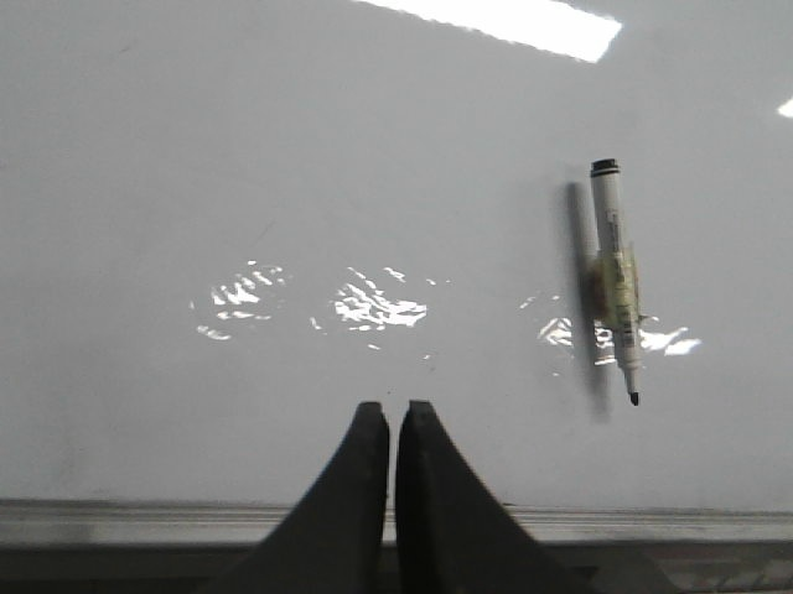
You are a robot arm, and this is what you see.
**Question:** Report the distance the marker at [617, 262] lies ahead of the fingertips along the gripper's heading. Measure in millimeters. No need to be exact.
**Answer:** That'd be 211 mm.

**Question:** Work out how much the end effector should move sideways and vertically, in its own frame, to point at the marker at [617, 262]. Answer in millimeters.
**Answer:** The gripper should go 122 mm right and 39 mm down.

